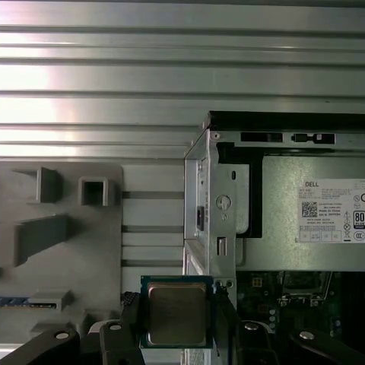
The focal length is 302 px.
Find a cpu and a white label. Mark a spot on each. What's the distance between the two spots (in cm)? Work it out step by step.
Cpu: at (177, 311), depth ≈ 14.8 cm
White label: at (331, 214), depth ≈ 19.8 cm
Difference across the image ≈ 11.4 cm
Depth difference = 19.8 - 14.8 = 5.0 cm
Distance = √(difference across the image² + depth difference²) = √(11.4² + 5.0²) = 12.4 cm
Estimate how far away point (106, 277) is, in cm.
34.6
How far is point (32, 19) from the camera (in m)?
0.362
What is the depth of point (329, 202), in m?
0.199
